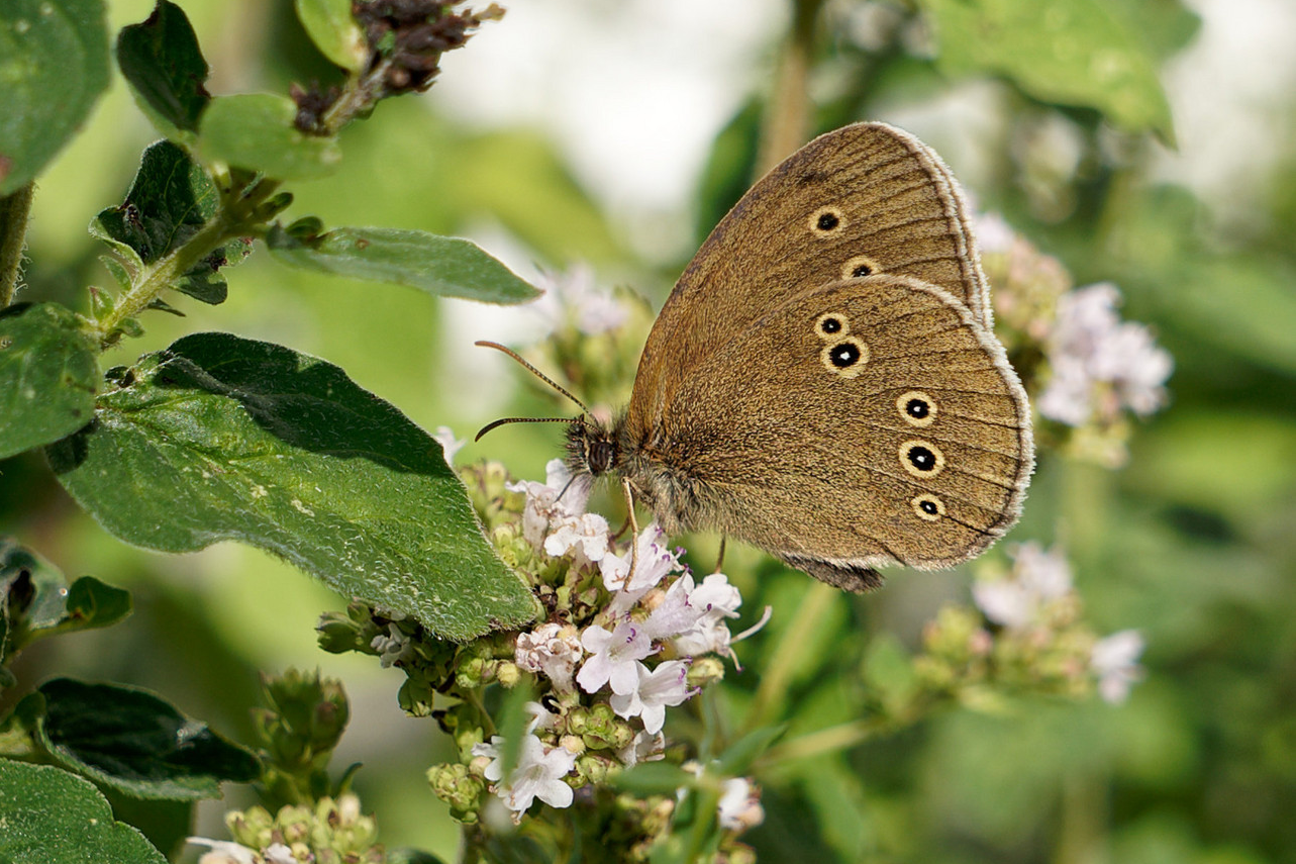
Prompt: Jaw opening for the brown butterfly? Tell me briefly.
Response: Best guess: 0.022 m.

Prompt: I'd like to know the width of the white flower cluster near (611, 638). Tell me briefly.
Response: Around 0.013 m, I'd say.

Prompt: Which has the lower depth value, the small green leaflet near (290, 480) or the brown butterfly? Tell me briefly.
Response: Should be the small green leaflet.

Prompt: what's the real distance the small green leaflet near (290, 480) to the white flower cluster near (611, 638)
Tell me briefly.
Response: My estimate is 0.020 m.

